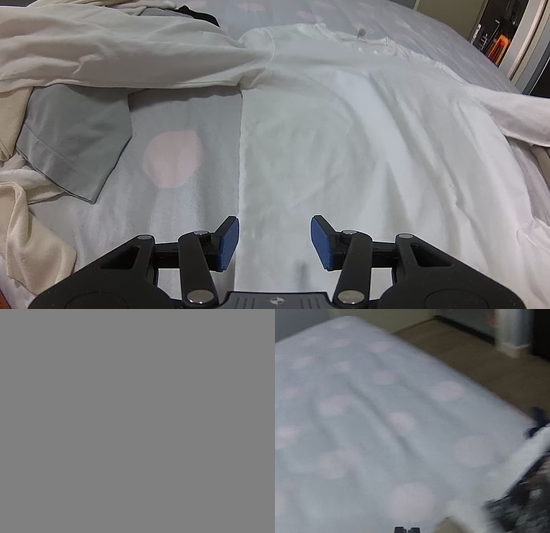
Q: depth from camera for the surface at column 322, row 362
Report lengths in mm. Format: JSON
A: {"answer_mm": 857}
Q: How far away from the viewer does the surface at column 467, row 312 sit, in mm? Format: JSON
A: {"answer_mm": 2208}
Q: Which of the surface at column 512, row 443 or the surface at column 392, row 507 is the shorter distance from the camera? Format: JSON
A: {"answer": "surface at column 392, row 507"}
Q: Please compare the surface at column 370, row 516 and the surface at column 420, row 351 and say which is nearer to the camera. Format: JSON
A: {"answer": "surface at column 370, row 516"}
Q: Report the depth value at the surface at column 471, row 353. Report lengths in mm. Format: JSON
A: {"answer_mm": 1756}
